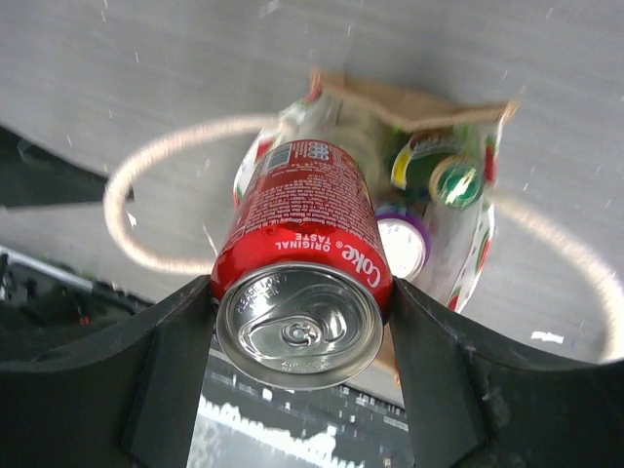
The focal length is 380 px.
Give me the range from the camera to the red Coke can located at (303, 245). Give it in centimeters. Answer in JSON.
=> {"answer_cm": 11}
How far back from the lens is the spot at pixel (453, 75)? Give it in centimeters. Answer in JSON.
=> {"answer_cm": 36}
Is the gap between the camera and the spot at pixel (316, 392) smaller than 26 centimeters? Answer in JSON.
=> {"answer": false}
